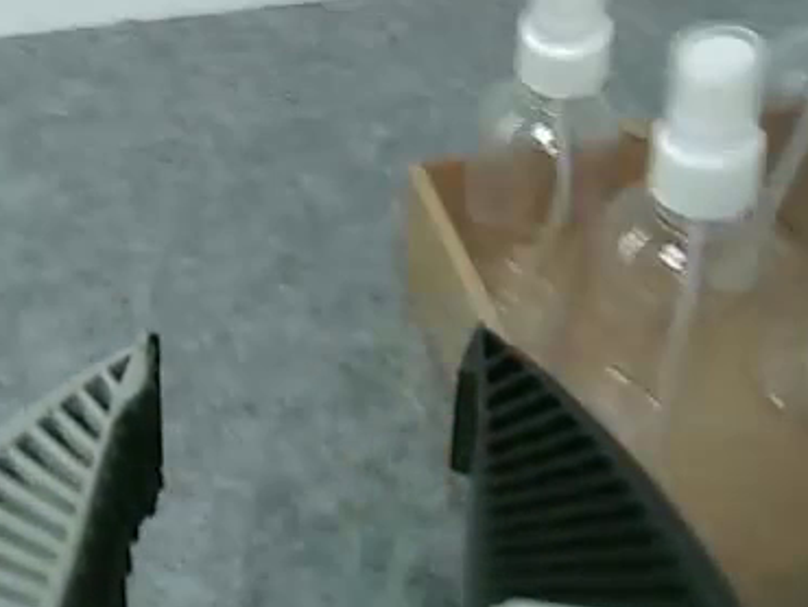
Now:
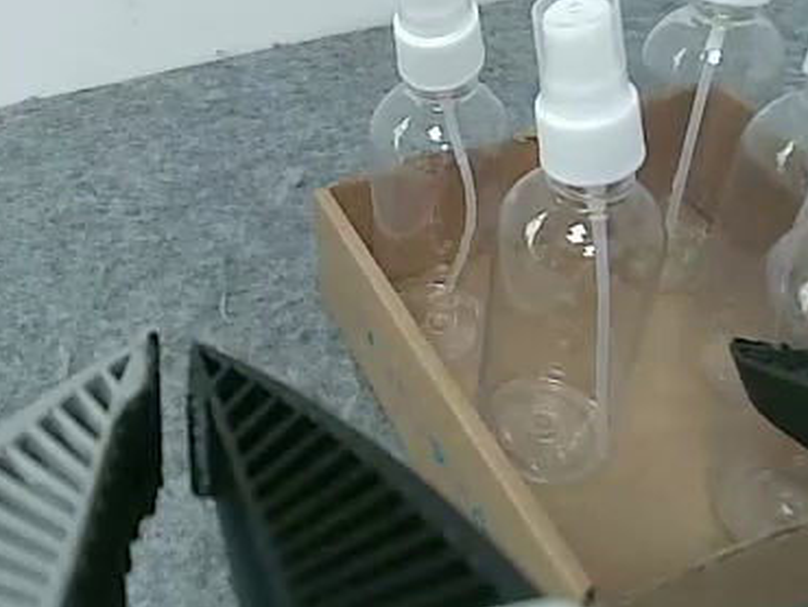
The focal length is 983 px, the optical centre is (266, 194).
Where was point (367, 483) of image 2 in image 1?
on the gripper
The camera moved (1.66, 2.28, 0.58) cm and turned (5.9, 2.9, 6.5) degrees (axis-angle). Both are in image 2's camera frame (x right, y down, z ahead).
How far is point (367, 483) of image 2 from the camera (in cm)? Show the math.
In image 1: it moves with the camera, so can't triangulate
Estimated depth ≈ 9.8 cm
